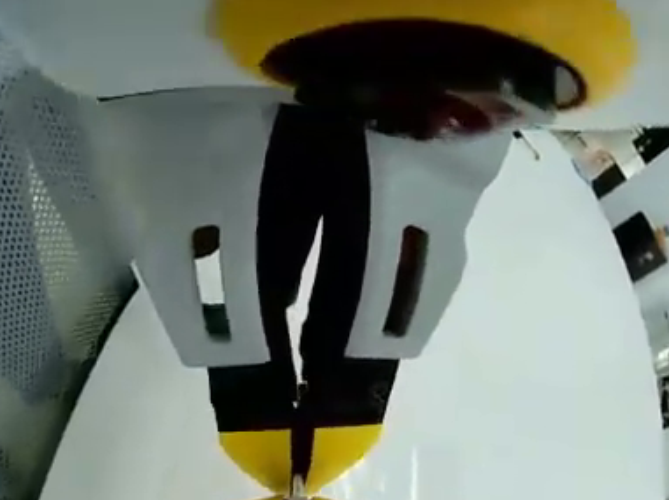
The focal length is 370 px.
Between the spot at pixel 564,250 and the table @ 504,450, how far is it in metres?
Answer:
About 0.501 m.
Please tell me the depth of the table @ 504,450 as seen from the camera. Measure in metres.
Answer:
About 0.285 m.
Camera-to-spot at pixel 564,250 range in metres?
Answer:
About 0.640 m.
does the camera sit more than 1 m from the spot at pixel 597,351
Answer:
No.
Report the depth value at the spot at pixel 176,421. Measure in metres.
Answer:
About 0.175 m.
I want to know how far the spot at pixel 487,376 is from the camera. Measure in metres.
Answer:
About 0.322 m.
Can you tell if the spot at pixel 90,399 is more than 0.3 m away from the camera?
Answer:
No.
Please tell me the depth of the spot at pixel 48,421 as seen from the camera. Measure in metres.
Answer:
About 0.147 m.
